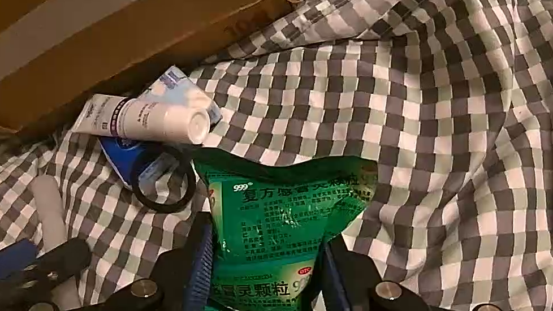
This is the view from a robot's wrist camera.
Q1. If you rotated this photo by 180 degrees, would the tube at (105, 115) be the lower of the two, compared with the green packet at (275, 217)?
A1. yes

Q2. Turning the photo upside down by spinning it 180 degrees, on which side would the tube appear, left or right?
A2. right

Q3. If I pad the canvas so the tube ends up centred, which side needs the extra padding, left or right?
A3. left

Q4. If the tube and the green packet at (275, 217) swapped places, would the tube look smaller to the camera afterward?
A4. no

